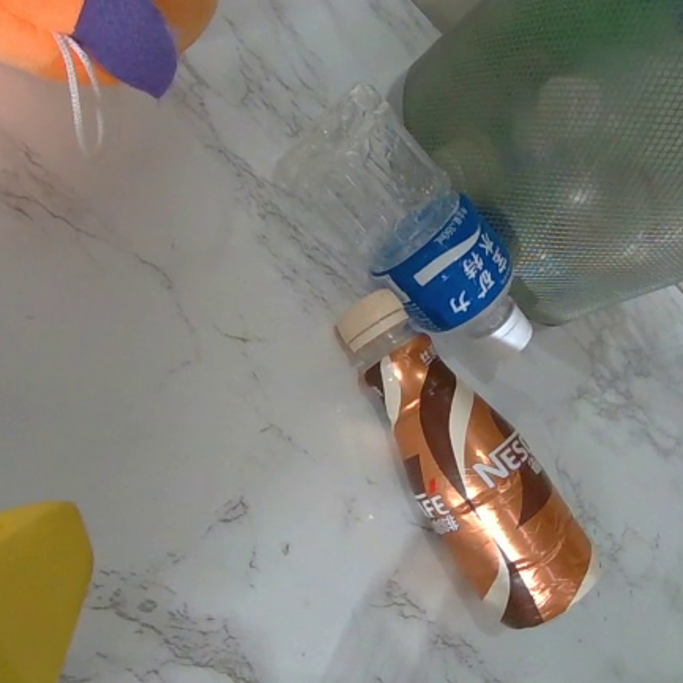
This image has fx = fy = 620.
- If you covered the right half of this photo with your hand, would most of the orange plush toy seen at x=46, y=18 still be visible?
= yes
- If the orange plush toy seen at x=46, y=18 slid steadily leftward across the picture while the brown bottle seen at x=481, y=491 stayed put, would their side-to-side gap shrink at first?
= no
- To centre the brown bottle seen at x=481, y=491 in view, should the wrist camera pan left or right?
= right
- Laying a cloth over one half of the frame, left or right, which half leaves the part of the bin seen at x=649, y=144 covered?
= right
